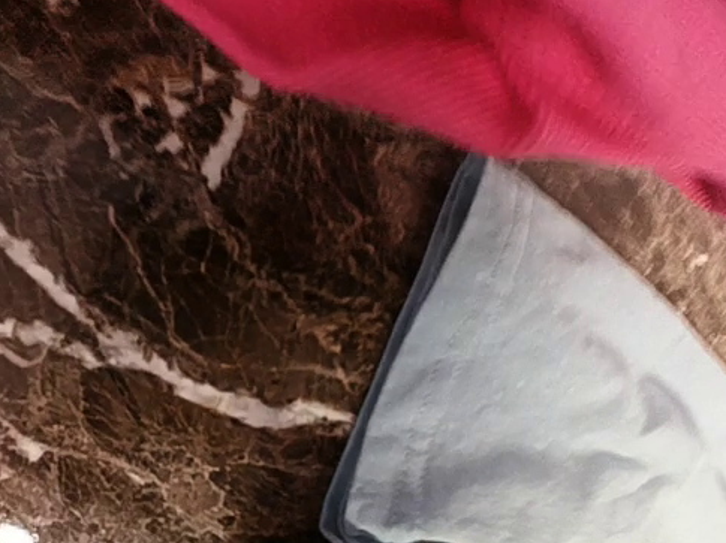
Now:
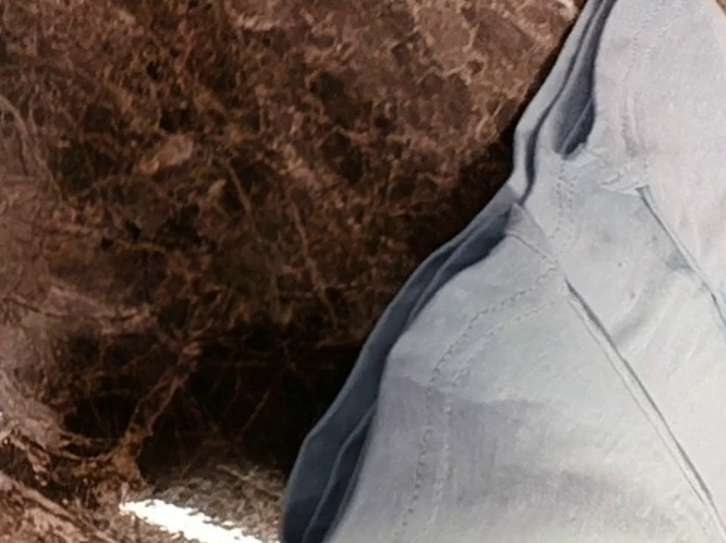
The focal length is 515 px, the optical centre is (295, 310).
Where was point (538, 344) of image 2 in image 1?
out of view
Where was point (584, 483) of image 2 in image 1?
out of view
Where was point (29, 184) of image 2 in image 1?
out of view
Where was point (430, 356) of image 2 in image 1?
out of view
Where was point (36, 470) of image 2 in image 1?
out of view
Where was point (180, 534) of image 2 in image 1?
out of view
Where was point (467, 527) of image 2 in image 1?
out of view
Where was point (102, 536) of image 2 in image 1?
out of view
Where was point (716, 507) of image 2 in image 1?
out of view
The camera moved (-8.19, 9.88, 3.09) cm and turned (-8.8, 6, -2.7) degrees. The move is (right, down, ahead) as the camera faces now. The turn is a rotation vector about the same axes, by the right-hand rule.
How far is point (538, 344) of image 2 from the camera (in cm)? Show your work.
Match in image 1: out of view, so can't triangulate
Depth by eye ~ 13.3 cm
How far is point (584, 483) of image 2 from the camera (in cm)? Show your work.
Match in image 1: out of view, so can't triangulate
Depth by eye ~ 14.7 cm
